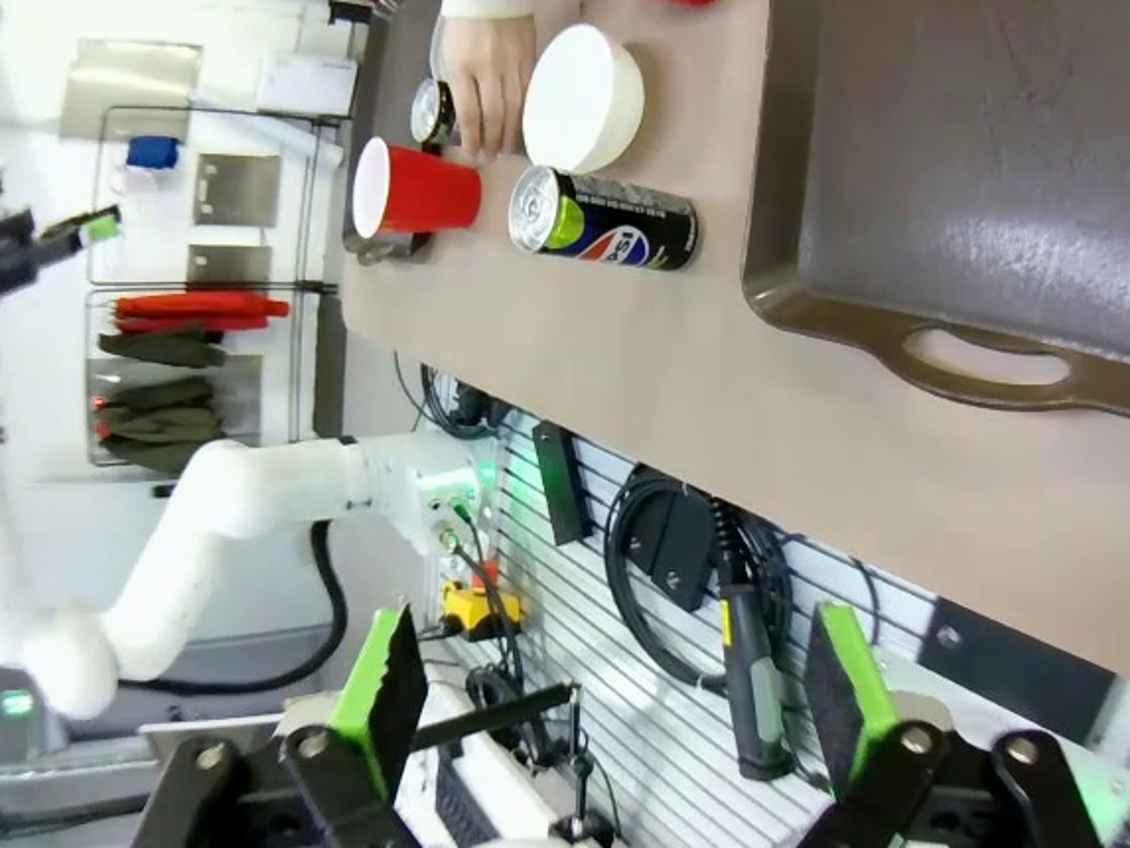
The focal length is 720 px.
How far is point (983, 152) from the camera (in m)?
0.292
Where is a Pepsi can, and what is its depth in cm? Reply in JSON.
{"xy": [606, 221], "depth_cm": 40.6}
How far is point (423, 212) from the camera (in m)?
0.668
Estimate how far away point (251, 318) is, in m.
3.668
